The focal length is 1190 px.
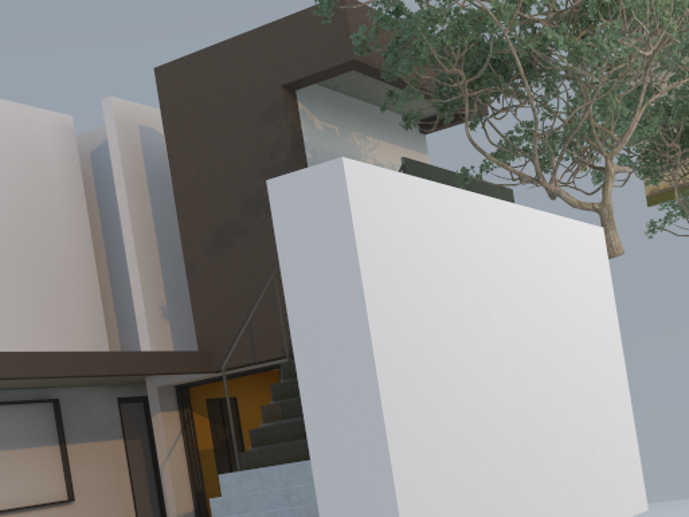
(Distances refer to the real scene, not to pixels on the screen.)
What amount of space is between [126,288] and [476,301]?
32.4 ft

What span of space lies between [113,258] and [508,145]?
19.8 feet

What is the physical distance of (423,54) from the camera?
460 inches

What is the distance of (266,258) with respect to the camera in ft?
45.9

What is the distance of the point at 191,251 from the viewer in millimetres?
14555

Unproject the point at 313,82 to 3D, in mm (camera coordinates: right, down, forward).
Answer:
(-350, -1985, 14107)

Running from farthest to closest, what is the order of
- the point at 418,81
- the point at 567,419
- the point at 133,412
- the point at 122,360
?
the point at 133,412
the point at 418,81
the point at 122,360
the point at 567,419

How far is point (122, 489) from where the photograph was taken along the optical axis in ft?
50.2

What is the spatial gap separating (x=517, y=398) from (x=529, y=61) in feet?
18.8

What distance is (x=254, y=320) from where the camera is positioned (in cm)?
1402

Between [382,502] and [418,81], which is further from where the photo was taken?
[418,81]

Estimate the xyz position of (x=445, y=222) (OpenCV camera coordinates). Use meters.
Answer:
(0.61, -0.21, 7.24)

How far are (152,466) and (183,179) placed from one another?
13.2ft

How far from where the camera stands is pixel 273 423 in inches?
474

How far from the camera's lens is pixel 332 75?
45.9 ft

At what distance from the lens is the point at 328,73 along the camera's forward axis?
45.5 feet

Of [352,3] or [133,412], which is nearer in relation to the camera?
[352,3]

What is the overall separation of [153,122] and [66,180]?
56.3 inches

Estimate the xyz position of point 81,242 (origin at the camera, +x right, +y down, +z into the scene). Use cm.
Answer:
(-344, -19, 1580)

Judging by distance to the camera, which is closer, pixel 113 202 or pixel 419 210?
pixel 419 210

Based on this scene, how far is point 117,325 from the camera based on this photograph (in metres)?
16.6

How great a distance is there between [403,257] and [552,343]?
2.15m

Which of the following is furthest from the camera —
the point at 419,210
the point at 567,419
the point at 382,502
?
the point at 567,419
